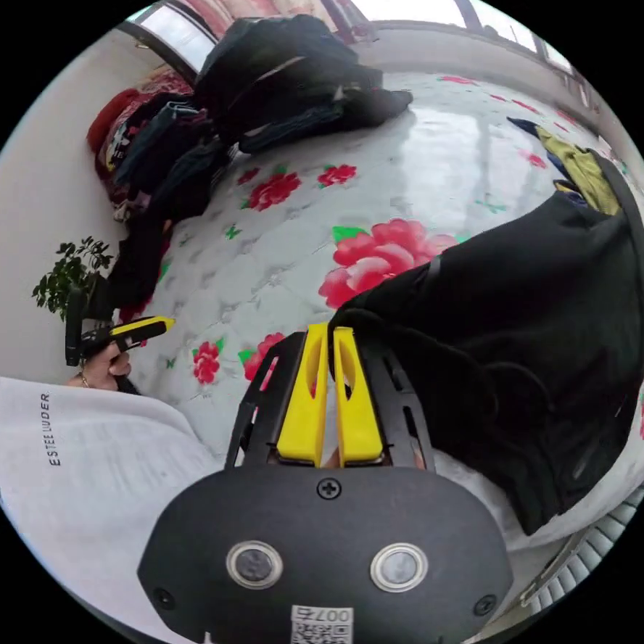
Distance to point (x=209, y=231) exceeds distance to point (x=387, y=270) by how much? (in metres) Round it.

Approx. 0.22m

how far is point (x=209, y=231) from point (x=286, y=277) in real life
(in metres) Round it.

Approx. 0.34m

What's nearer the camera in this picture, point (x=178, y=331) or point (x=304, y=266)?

Point (x=304, y=266)

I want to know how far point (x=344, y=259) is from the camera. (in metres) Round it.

Approx. 0.29m

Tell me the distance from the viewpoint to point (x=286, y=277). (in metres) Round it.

Approx. 0.32m

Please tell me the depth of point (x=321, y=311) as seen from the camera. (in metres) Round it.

Approx. 0.27m

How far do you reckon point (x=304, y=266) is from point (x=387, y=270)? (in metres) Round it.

Approx. 0.13m

